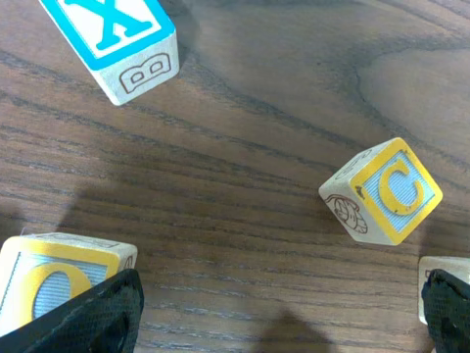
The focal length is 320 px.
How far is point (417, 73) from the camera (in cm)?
16.4
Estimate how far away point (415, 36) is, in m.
0.167
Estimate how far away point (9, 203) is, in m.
0.110
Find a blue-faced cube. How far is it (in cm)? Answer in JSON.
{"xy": [381, 194], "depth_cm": 11.4}
